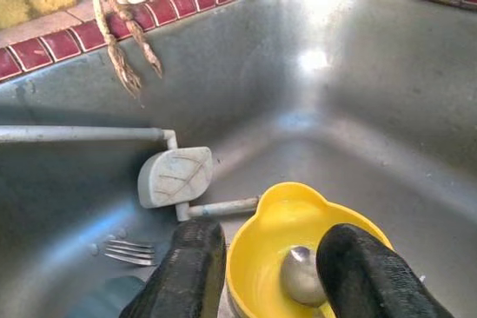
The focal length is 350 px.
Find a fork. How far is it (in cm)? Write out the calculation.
Location: (132, 252)
Edges: (104, 248), (154, 256)
Apparent span = sqrt((154 - 104)^2 + (256 - 248)^2) = 51 px
Real span: about 4.4 cm
Distance = focal length * real span / apparent span = 350 * 4.4 / 51 = 30.2 cm
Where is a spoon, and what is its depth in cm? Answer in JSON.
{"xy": [304, 278], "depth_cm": 24.3}
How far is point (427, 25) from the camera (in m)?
0.283
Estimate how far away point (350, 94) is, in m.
0.363
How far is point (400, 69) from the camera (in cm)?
31.6
